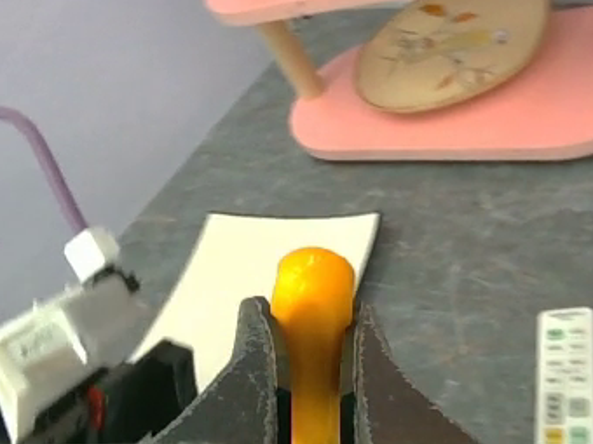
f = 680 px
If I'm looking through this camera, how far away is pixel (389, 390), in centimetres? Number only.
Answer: 10.1
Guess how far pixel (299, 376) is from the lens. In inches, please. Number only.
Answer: 5.3
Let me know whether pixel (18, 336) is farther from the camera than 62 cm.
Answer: no
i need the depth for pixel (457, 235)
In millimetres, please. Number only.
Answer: 555
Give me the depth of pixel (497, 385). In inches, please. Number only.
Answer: 17.7
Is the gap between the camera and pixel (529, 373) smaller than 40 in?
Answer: yes
